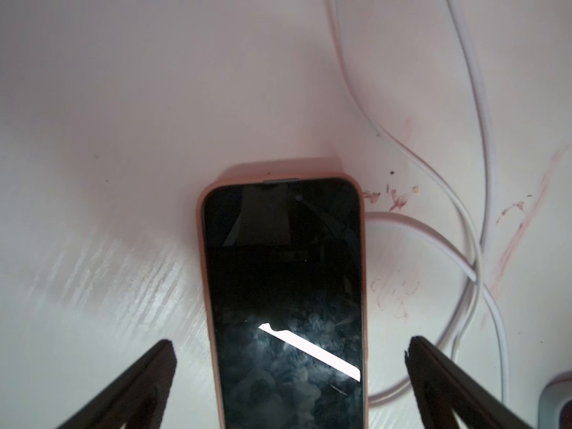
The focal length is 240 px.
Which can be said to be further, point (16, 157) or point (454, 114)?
point (454, 114)

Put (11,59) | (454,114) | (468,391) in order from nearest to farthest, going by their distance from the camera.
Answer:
(468,391) → (11,59) → (454,114)

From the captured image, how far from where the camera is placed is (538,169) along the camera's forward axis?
0.444 feet

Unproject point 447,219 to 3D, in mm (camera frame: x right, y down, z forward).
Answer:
(90, 3, 131)

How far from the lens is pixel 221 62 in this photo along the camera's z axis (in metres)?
0.108

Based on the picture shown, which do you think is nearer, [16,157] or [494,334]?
[16,157]

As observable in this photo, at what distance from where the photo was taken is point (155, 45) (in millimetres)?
104

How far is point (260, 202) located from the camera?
106 millimetres

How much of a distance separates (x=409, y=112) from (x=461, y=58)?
38 mm

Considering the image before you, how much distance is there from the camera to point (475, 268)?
0.137 metres

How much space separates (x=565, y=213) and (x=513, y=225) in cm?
3.7

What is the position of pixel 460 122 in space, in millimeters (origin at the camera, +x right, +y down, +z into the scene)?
(93, -46, 126)

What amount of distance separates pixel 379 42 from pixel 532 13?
0.293 ft

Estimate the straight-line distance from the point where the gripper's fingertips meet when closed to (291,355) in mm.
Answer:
24

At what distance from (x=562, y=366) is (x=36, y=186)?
1.019 feet

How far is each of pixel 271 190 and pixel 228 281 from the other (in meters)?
0.042

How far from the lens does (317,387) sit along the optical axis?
4.71 inches

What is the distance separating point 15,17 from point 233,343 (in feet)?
0.503

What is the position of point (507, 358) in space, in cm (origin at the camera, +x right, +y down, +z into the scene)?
(13.9, 8.4, 14.8)

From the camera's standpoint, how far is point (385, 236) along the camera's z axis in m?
0.128

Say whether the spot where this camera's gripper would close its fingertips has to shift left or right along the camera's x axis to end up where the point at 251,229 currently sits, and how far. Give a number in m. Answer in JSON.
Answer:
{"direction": "left", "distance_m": 0.017}

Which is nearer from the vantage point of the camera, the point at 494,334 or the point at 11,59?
the point at 11,59

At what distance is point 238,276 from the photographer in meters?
0.109

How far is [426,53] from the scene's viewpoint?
11.9 cm

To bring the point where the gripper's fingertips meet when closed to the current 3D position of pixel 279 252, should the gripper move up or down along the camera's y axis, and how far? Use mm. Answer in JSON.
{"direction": "up", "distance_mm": 34}

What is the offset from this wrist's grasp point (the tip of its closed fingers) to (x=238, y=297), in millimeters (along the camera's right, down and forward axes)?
(-24, -15, 14)

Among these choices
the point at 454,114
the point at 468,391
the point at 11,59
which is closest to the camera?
the point at 468,391
